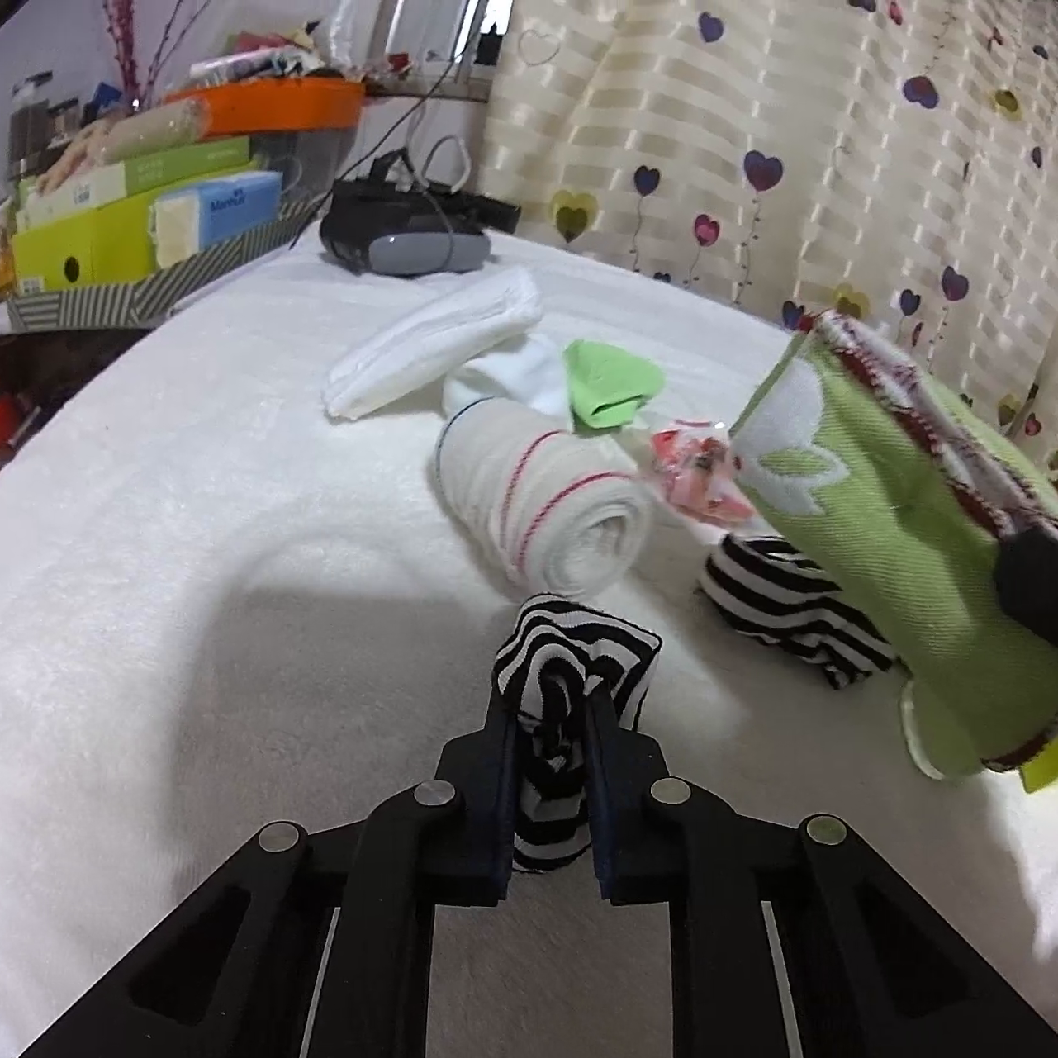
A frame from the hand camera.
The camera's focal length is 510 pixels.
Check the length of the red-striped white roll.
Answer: about 7.4 cm
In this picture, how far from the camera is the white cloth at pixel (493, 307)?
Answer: about 17.2 cm
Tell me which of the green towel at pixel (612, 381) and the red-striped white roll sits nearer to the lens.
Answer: the red-striped white roll
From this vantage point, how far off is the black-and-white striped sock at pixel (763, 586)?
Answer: about 16.0 cm
